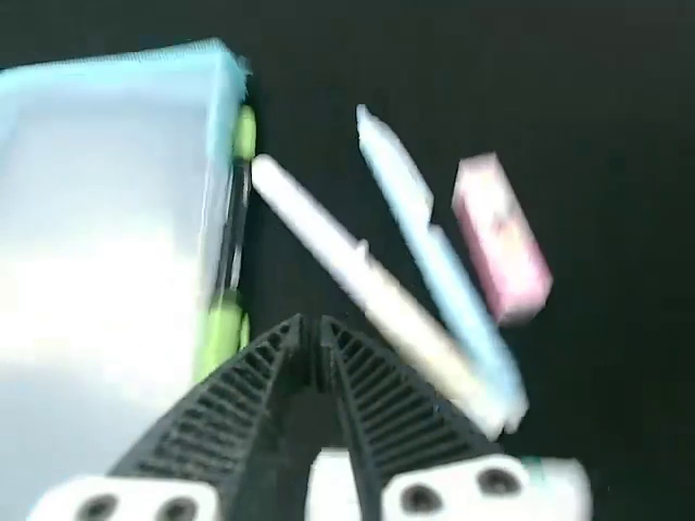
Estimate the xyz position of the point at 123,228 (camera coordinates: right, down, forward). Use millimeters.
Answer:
(-94, -12, 212)

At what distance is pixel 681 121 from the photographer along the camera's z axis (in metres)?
0.230

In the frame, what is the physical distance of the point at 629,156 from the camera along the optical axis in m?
0.221

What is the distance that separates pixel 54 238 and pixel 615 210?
239 millimetres

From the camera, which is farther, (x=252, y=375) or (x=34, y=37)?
(x=34, y=37)

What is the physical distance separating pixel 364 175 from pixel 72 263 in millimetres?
129

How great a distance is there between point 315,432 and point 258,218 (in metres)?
0.092

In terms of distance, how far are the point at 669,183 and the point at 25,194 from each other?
28.5 centimetres

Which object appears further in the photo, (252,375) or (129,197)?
(129,197)

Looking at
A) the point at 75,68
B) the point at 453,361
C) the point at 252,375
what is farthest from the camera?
the point at 75,68

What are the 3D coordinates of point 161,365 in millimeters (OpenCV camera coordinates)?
(-67, 41, 183)

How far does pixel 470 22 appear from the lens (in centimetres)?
26.5

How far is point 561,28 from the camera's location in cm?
26.1

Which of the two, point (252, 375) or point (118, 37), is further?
point (118, 37)

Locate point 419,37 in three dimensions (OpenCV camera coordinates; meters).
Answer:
(0.041, -0.116, 0.261)

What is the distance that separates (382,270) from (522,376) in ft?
0.211

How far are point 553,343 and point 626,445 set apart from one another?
4.0 cm

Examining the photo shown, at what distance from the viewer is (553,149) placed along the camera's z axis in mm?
224

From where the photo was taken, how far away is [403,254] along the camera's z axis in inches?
7.92

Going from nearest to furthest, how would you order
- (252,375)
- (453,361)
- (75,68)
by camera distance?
(252,375)
(453,361)
(75,68)

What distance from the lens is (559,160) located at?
0.221m

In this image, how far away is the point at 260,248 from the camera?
0.672 ft

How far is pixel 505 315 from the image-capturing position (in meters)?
0.188
